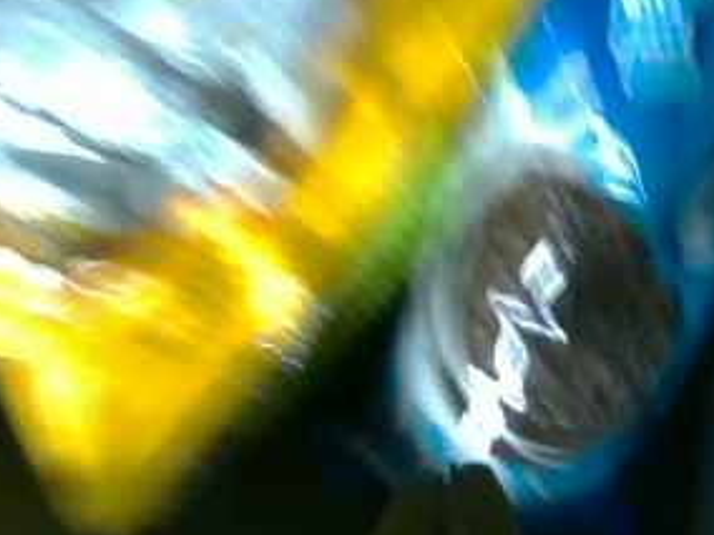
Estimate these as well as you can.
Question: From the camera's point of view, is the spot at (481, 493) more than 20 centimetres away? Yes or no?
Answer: no

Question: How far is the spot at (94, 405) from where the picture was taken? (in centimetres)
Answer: about 12.6 centimetres

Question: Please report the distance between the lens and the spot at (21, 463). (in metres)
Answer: about 0.135 metres

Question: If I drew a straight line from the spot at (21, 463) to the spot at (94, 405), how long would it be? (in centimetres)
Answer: about 2.0 centimetres

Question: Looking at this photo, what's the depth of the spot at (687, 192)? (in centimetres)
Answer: about 11.6 centimetres

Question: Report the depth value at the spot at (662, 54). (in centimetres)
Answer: about 10.8 centimetres

